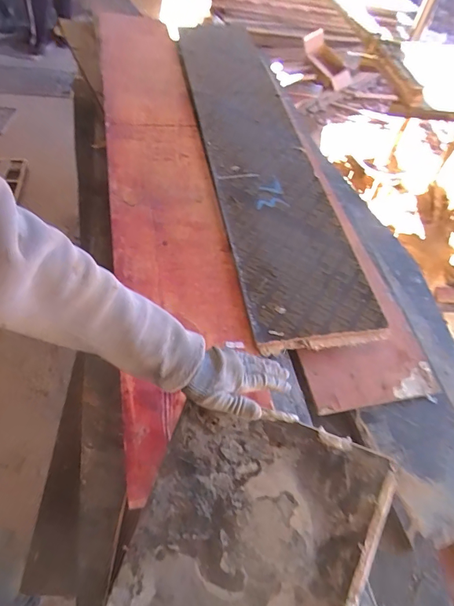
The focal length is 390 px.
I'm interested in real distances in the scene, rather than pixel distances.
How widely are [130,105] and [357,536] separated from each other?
1206 mm

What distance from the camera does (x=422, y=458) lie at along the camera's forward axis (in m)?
0.765

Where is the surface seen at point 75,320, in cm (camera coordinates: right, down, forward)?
(-16.3, 1.9, 41.3)

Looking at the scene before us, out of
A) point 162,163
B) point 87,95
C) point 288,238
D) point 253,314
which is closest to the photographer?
point 253,314

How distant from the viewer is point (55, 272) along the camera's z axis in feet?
1.241

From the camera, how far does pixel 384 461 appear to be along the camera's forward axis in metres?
0.512

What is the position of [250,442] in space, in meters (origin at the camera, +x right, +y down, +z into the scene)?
(0.032, 0.193, 0.532)

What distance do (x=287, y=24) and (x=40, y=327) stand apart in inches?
95.96

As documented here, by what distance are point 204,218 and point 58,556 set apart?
0.761 m

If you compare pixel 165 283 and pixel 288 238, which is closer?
pixel 165 283

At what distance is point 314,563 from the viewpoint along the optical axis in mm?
498

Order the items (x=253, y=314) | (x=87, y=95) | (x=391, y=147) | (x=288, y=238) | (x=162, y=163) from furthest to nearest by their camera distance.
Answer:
1. (x=391, y=147)
2. (x=87, y=95)
3. (x=162, y=163)
4. (x=288, y=238)
5. (x=253, y=314)

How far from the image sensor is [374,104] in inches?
96.25

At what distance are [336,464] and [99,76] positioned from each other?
129.4 cm

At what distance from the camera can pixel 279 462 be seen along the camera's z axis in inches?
20.61

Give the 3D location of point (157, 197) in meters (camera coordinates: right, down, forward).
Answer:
(-0.183, -0.277, 1.010)

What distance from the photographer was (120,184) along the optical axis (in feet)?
3.207

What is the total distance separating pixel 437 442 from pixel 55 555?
0.757 metres

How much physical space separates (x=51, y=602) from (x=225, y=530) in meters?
0.836

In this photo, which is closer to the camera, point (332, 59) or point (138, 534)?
point (138, 534)

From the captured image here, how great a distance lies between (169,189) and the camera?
1024 mm

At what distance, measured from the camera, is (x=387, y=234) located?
1.192 meters

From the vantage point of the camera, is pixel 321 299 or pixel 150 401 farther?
pixel 321 299
